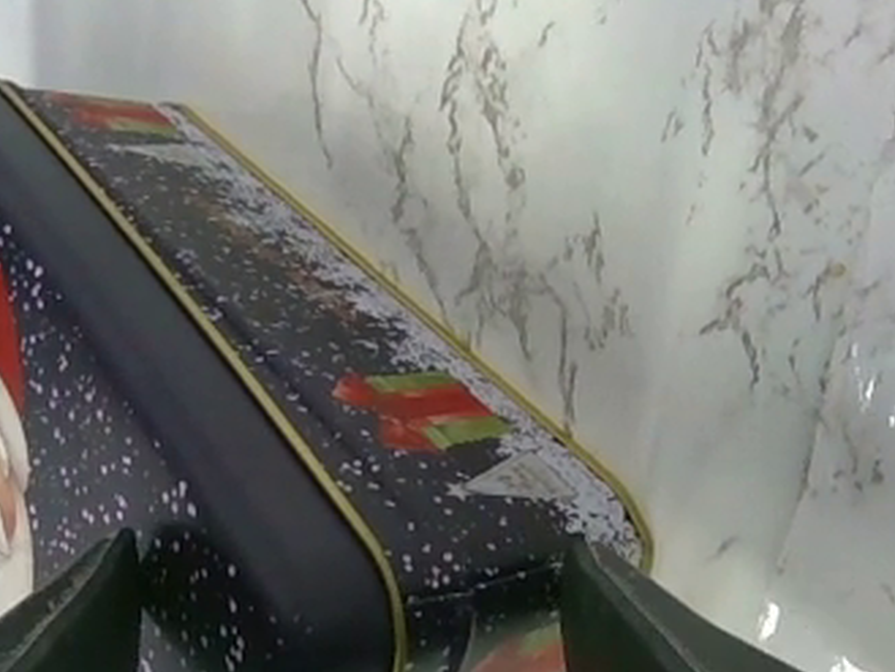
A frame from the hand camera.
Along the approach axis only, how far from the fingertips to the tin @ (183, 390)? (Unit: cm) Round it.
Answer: about 2 cm
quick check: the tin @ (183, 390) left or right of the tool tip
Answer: left
